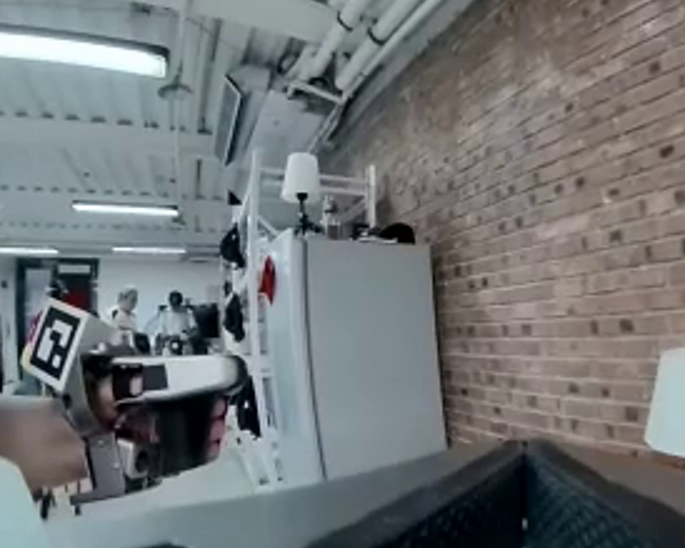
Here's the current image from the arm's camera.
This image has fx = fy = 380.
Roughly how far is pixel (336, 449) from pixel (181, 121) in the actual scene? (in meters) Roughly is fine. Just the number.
3.3
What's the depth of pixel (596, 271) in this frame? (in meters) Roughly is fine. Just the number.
0.8
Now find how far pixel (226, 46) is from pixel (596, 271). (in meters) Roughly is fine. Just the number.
2.7
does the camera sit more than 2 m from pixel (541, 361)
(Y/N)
N.
